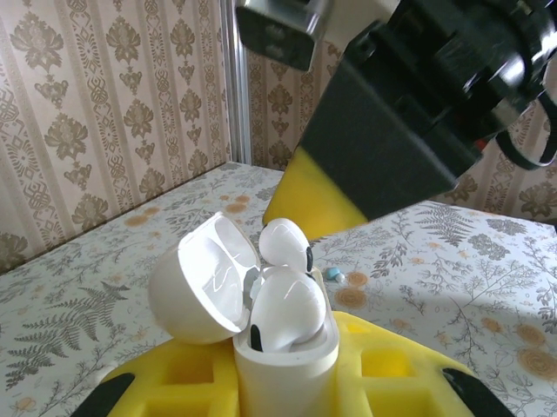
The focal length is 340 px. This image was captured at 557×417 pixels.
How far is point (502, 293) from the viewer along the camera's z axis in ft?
1.44

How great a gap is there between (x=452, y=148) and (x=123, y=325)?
0.40m

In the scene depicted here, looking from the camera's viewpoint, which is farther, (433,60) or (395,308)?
(395,308)

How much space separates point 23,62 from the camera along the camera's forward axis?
1.517 ft

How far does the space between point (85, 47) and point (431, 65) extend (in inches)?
23.12

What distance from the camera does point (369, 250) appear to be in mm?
525

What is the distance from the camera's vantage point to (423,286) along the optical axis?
45.2 centimetres

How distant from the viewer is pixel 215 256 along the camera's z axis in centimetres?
8.0

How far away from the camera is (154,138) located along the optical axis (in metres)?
0.69

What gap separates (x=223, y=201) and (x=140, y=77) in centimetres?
27.7

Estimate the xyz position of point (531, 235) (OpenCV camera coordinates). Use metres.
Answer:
(0.417, 0.045, 0.559)

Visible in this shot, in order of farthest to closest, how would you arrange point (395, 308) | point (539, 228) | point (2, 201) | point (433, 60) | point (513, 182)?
point (513, 182) > point (539, 228) > point (2, 201) > point (395, 308) > point (433, 60)

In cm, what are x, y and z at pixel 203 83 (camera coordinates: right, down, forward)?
(-17.8, -28.5, 76.9)

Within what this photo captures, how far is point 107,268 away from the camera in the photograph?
0.49m

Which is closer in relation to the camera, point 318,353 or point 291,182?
point 318,353

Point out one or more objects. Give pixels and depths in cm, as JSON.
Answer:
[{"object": "charging case", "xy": [289, 375], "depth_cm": 6.7}, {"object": "open case", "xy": [202, 282], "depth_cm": 7.2}, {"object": "earbuds", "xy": [285, 246], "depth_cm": 9.2}]

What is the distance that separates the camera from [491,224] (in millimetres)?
592

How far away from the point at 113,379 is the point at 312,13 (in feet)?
0.50
